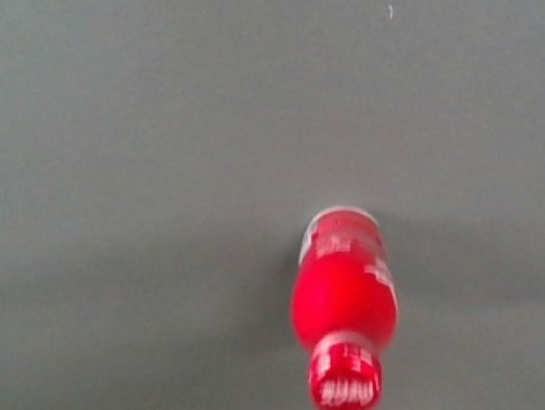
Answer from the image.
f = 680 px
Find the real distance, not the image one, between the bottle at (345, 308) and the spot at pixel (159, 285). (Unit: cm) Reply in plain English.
The distance from the bottle at (345, 308) to the spot at pixel (159, 285) is 20.0 cm.
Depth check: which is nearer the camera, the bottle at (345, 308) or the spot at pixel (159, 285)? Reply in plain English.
Between the bottle at (345, 308) and the spot at pixel (159, 285), the lens is nearest to the bottle at (345, 308).
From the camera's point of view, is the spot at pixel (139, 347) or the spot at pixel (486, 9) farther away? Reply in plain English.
From the camera's viewpoint, the farther of the spot at pixel (486, 9) and the spot at pixel (139, 347) is the spot at pixel (139, 347).
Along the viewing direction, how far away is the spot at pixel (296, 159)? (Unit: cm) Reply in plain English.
The spot at pixel (296, 159) has a depth from the camera of 42.5 cm.
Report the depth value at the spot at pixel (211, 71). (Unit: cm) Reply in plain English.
In this image, the depth of the spot at pixel (211, 71) is roughly 41.8 cm.
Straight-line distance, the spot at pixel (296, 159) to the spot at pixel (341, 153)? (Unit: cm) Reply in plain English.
The distance from the spot at pixel (296, 159) to the spot at pixel (341, 153) is 2.8 cm.
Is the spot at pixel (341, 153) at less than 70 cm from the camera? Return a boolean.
True
